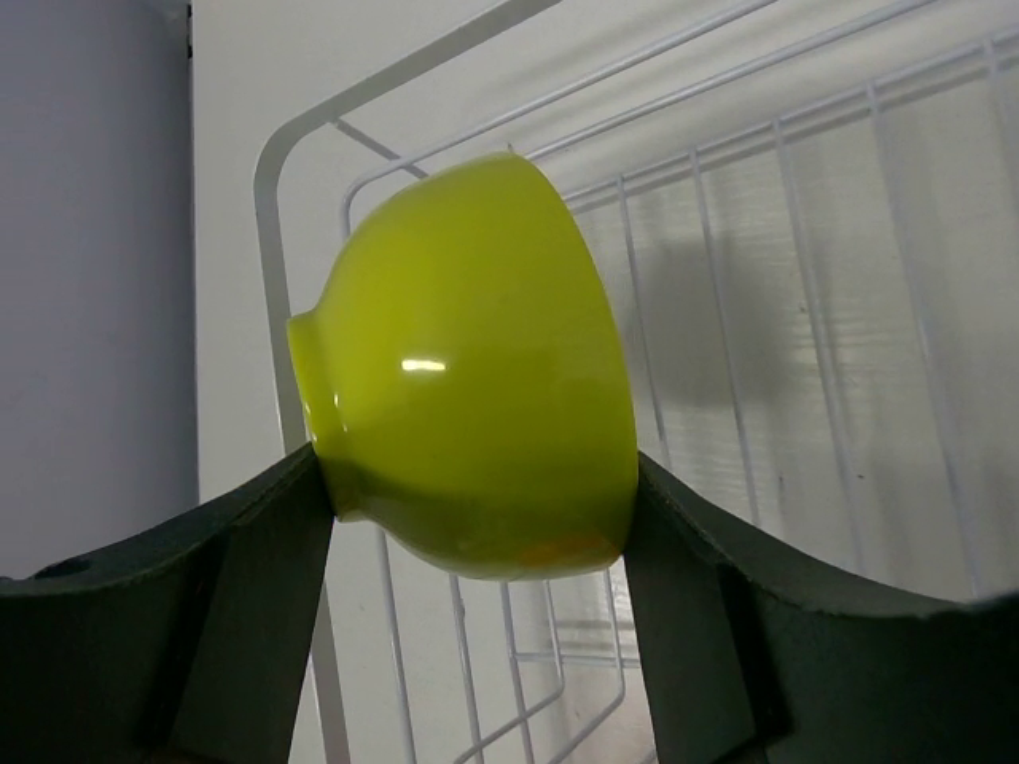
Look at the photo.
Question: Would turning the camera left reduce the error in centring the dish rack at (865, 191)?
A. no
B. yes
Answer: A

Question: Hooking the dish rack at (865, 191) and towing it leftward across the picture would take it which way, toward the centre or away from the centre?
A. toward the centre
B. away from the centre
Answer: A

